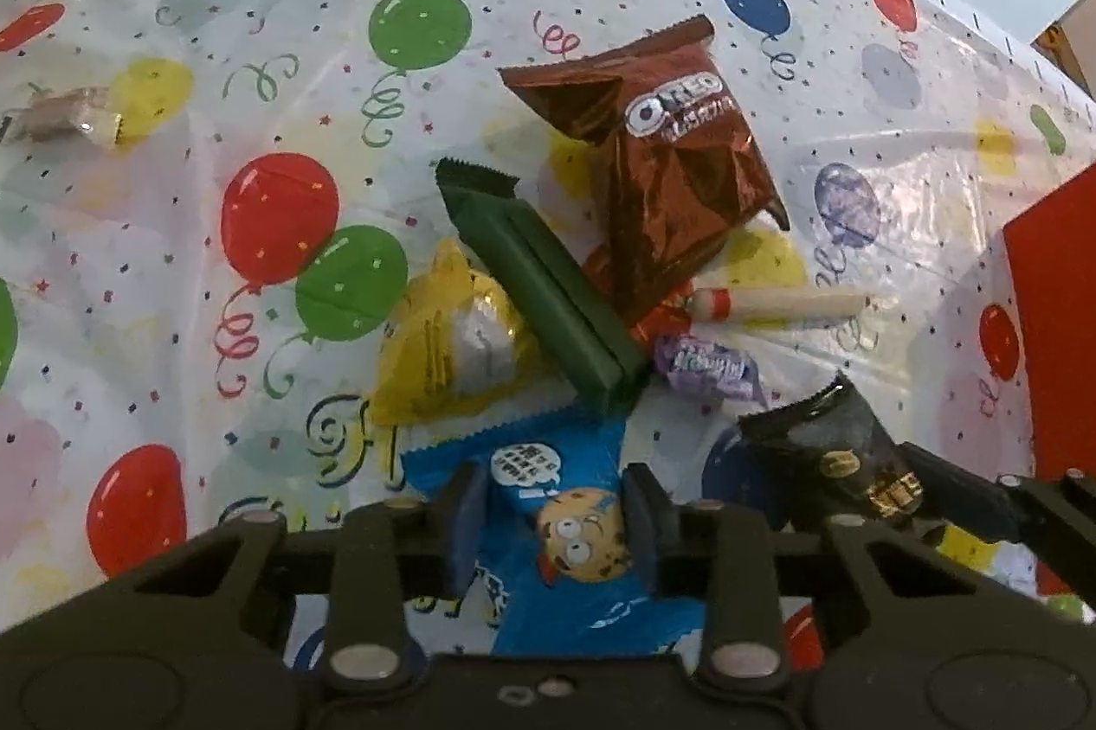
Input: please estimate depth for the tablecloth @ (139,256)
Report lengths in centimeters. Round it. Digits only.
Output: 18
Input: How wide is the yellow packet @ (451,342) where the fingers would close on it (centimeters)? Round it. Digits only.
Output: 4
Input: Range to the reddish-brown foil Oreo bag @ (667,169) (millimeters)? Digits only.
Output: 193
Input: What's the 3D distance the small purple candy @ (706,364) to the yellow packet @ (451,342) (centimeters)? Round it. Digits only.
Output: 9
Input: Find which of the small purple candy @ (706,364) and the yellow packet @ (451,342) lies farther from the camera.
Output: small purple candy
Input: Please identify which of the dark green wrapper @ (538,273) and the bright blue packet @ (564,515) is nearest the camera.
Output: bright blue packet
